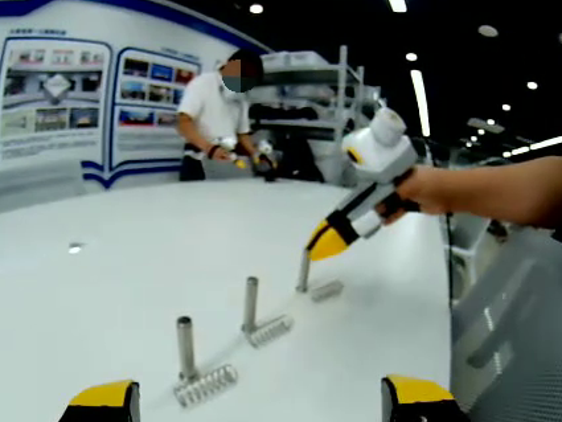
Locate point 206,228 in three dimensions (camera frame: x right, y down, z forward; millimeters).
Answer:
(-163, 36, 604)

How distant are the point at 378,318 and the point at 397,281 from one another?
0.137 meters

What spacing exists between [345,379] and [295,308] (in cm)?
12.1

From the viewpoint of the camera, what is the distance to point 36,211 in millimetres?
639

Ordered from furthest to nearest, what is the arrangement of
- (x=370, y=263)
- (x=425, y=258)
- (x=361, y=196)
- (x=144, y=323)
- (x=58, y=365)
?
(x=425, y=258), (x=370, y=263), (x=361, y=196), (x=144, y=323), (x=58, y=365)

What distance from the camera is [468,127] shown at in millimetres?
4332

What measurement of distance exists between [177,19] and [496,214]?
119.26 inches

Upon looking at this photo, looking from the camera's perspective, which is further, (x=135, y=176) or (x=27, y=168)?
(x=135, y=176)

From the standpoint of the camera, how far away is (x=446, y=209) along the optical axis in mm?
309

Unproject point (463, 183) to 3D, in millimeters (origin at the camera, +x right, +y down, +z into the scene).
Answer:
(219, -41, 286)

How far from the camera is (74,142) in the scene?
1.706 meters

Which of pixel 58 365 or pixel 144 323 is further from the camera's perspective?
pixel 144 323

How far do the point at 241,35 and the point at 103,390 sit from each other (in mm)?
3809

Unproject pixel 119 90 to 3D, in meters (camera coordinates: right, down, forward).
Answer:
(-1.317, -1.078, 1.943)

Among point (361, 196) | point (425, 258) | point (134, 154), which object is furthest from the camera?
point (134, 154)

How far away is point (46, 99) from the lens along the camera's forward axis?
140.6 centimetres

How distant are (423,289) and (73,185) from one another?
3.814ft

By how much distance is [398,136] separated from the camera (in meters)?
0.292

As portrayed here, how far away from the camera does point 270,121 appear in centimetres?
256.6

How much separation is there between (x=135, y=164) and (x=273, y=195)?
172.7cm

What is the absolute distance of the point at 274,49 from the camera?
3.726 m

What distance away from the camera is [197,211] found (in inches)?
29.99

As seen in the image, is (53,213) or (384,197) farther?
(53,213)
